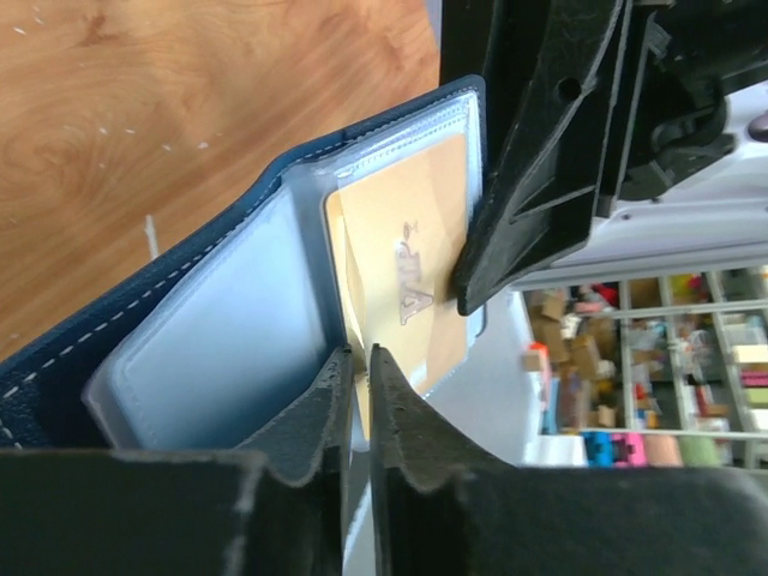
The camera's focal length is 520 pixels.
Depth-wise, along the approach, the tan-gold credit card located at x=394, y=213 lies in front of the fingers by 0.025 m.
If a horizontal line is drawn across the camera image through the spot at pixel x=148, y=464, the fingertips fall above it.
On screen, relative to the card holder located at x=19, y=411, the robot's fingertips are higher.
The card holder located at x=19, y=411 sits 0.086 m from the gripper's fingertips.
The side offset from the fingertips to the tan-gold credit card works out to 0.009 m right.
